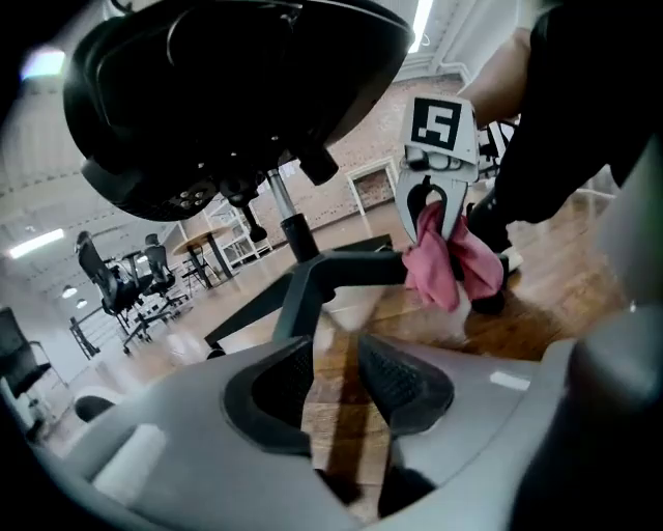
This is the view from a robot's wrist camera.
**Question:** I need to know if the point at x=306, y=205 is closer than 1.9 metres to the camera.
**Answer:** no

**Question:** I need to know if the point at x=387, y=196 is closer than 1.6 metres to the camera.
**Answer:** no

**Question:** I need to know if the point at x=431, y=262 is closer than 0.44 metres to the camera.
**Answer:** yes

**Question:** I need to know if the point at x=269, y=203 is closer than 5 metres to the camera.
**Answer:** yes

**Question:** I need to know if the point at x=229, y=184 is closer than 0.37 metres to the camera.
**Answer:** yes

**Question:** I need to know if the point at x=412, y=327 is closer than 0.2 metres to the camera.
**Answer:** no

